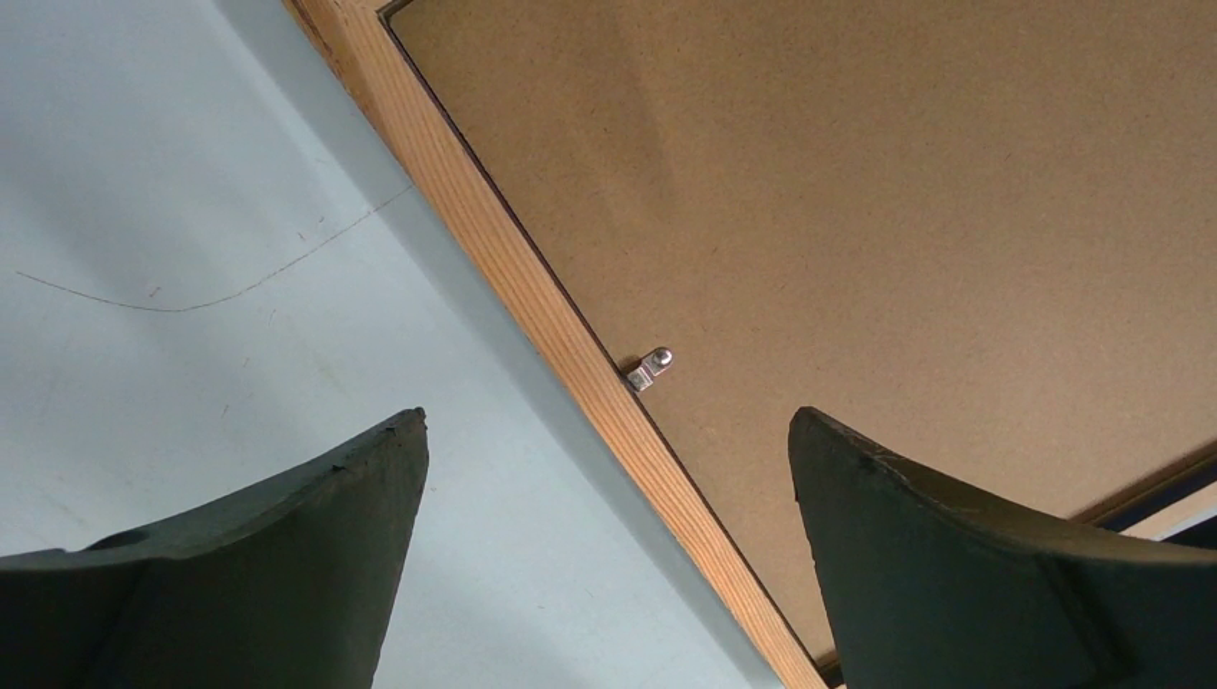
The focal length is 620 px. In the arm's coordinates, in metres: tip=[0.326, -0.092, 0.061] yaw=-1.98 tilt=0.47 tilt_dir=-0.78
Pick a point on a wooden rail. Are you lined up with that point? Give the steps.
Wooden rail: at (475, 216)
Where the gripper would land: (580, 346)
Offset right in the image ~ -0.028 m
Offset up in the image ~ 0.041 m
Image right, in the arm's axes = (cos(yaw), sin(yaw)) = (cos(-1.98), sin(-1.98)) = (-0.398, -0.917)
Image up, in the arm's axes = (-sin(yaw), cos(yaw)) = (0.917, -0.398)
Move = offset right * image right + offset up * image up = -0.028 * (-0.398, -0.917) + 0.041 * (0.917, -0.398) = (0.049, 0.009) m
Goal = tip + move = (0.326, -0.092) + (0.049, 0.009) = (0.375, -0.083) m
Length of the move = sqrt(0.049**2 + 0.009**2) = 0.050 m
Lined up (within 0.02 m)? 0.050 >= 0.02, so no
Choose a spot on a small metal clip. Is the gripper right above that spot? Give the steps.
Small metal clip: at (649, 369)
Where the gripper would land: (580, 346)
Offset right in the image ~ 0.022 m
Offset up in the image ~ -0.011 m
Image right, in the arm's axes = (cos(yaw), sin(yaw)) = (cos(-1.98), sin(-1.98)) = (-0.398, -0.917)
Image up, in the arm's axes = (-sin(yaw), cos(yaw)) = (0.917, -0.398)
Move = offset right * image right + offset up * image up = 0.022 * (-0.398, -0.917) + (-0.011) * (0.917, -0.398) = (-0.019, -0.016) m
Goal = tip + move = (0.326, -0.092) + (-0.019, -0.016) = (0.307, -0.108) m
Length of the move = sqrt((-0.019)**2 + (-0.016)**2) = 0.025 m
Lined up (within 0.02 m)? 0.025 >= 0.02, so no
